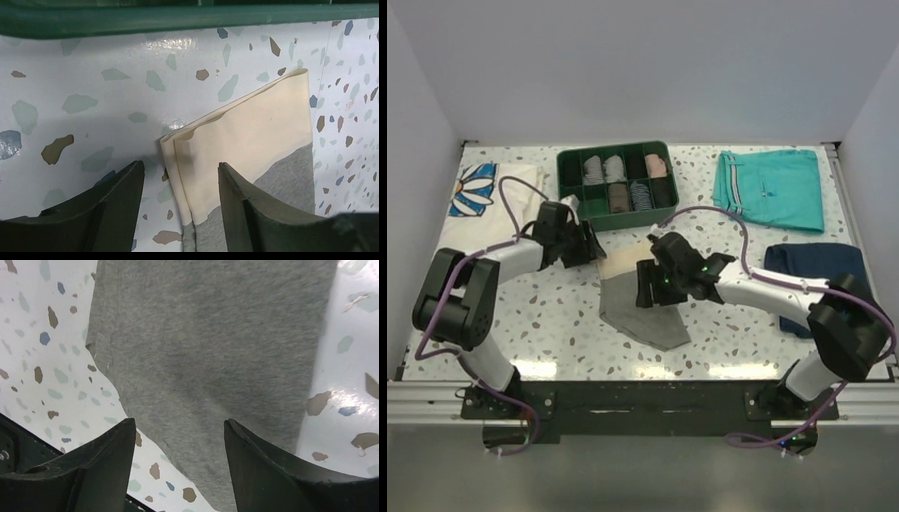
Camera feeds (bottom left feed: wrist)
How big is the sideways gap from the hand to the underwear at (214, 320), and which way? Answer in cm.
Best guess: 2.5 cm to the right.
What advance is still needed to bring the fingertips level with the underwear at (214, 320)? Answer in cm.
7.0 cm more.
